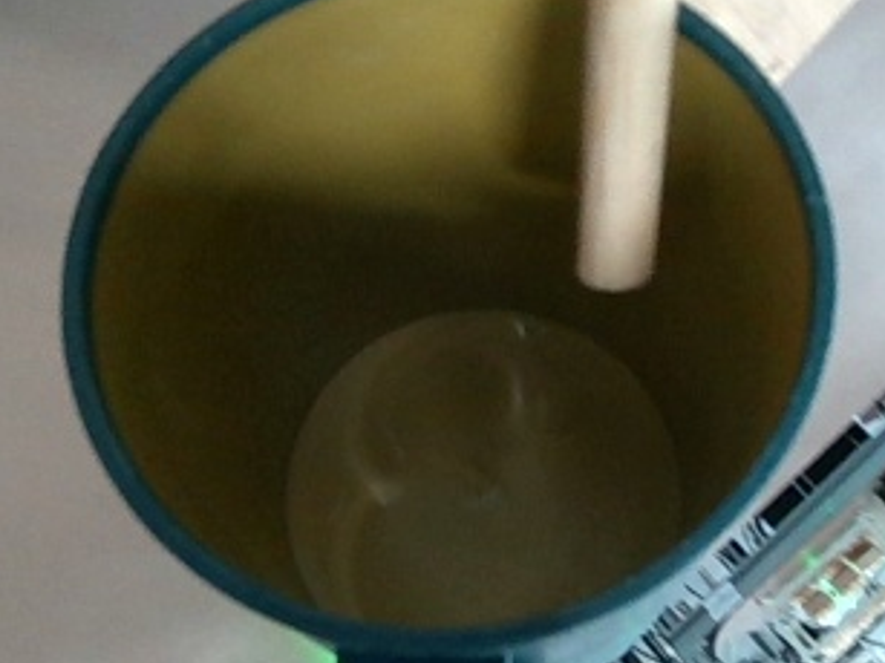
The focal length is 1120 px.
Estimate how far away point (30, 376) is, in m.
0.504
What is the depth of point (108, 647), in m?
0.740
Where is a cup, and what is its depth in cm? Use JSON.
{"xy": [338, 183], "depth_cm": 15.6}
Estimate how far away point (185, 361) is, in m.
0.142
